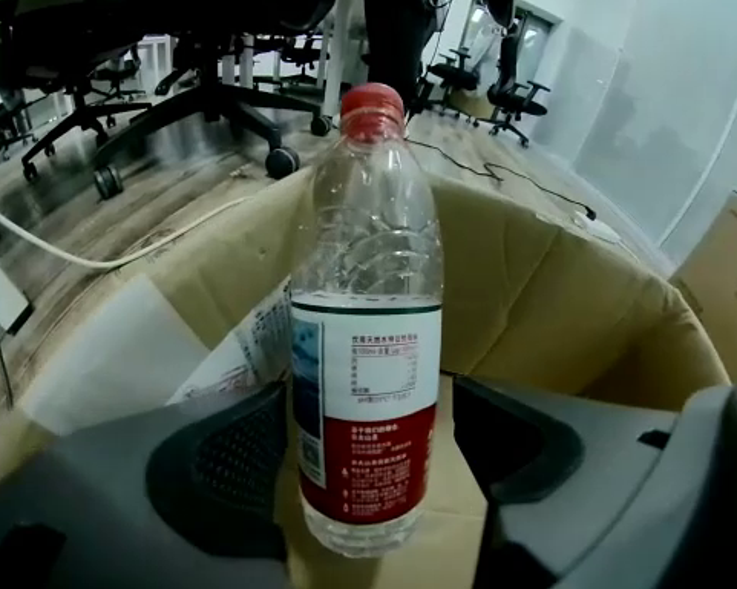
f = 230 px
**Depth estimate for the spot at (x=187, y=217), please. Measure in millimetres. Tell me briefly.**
Relative to the camera, the spot at (x=187, y=217) sits at a depth of 298 millimetres.

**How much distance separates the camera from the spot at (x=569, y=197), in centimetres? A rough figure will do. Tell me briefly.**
The spot at (x=569, y=197) sits 82 centimetres from the camera.

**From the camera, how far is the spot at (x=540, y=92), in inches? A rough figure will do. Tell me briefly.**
The estimated depth of the spot at (x=540, y=92) from the camera is 73 inches.

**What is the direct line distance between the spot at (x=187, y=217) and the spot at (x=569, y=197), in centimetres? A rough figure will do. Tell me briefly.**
The distance of the spot at (x=187, y=217) from the spot at (x=569, y=197) is about 137 centimetres.

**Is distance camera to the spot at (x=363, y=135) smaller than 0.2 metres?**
yes

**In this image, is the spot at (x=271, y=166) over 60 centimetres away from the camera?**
no

